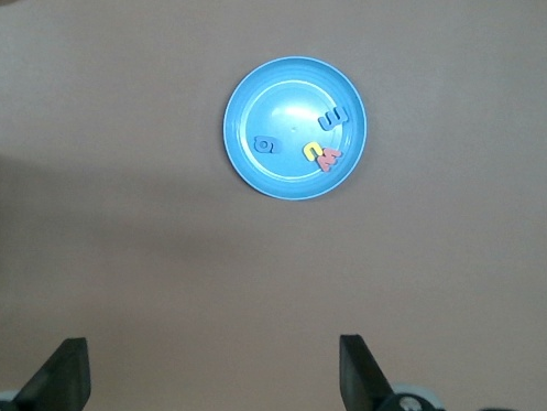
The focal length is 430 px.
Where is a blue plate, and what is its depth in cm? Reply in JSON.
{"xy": [296, 114], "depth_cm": 60.5}
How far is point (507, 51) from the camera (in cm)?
58.8
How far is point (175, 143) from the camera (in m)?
0.622
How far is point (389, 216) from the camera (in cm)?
62.3
